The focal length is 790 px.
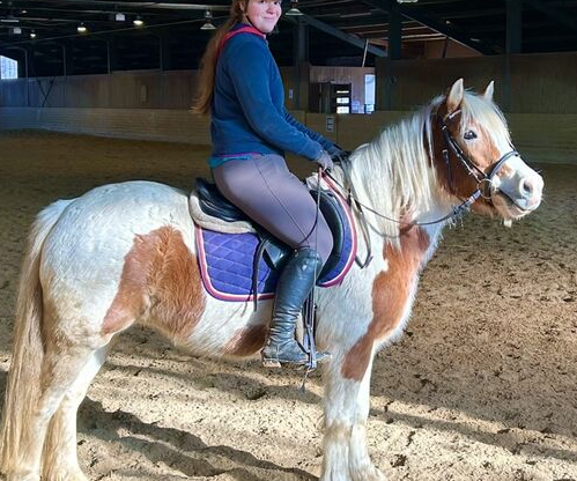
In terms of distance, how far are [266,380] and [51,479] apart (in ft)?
5.04

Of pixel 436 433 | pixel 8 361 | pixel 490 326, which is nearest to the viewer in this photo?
pixel 436 433

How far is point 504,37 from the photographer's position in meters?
21.7

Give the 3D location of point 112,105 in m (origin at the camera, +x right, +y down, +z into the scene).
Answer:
(-6.75, -5.17, 30.28)

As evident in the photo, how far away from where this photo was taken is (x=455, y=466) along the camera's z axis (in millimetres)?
3300

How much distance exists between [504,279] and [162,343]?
3121mm

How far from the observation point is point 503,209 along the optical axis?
2903mm

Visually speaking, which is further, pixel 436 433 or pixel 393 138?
pixel 436 433

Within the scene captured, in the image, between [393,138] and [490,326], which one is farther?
[490,326]

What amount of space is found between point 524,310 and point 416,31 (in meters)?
20.4

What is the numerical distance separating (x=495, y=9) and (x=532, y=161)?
4.95 metres

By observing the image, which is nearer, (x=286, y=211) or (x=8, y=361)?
(x=286, y=211)

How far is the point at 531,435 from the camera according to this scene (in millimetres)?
3616

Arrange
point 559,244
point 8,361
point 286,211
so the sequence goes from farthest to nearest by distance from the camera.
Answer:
point 559,244 → point 8,361 → point 286,211

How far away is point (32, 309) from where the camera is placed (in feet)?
9.36

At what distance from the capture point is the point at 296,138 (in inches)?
109

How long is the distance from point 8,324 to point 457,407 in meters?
3.02

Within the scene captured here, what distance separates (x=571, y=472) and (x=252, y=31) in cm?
217

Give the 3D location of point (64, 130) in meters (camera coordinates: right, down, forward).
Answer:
(-8.92, -4.39, 31.33)

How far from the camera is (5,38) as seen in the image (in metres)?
36.1

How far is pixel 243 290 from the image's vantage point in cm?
285

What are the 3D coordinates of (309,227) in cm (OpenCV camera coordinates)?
(7, -5, 283)

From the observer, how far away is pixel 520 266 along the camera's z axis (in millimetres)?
7070
